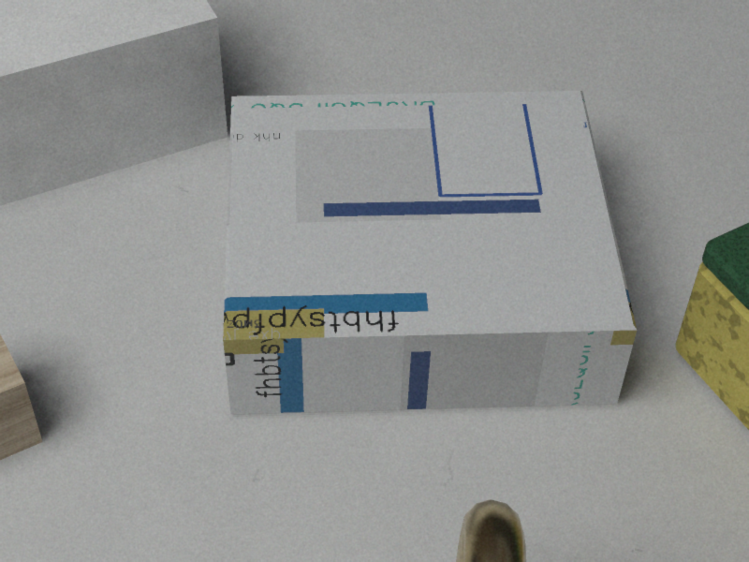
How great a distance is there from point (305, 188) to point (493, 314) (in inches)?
2.26

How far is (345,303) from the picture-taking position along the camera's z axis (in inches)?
11.54

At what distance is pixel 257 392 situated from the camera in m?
0.302

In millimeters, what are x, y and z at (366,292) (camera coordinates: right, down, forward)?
(-2, 3, 295)

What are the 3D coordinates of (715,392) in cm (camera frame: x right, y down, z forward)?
(8.1, 2.6, 31.2)

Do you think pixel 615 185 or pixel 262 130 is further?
pixel 615 185

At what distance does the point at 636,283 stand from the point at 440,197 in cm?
5.9

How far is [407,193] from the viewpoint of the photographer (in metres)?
0.316

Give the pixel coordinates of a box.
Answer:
(420,255)

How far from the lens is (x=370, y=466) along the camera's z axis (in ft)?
0.983

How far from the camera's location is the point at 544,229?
309mm

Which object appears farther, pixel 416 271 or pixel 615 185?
pixel 615 185

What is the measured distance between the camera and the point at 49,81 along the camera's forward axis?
33.0cm

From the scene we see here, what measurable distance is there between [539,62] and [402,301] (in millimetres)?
130

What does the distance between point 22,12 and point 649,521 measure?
0.199 metres

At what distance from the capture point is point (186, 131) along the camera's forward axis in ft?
1.188

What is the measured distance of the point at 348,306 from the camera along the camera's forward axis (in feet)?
0.959

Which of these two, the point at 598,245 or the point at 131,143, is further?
the point at 131,143
